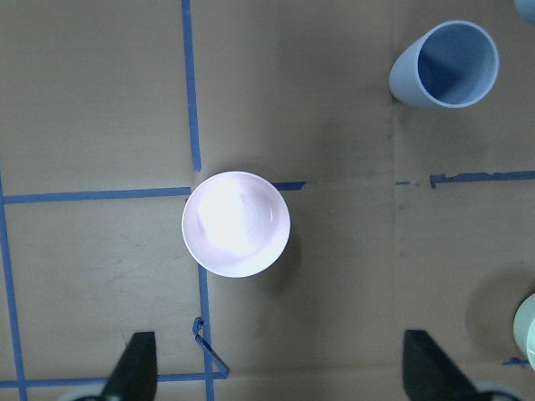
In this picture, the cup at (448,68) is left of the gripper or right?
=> Right.
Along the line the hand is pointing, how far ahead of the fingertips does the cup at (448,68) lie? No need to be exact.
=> 0.30 m.
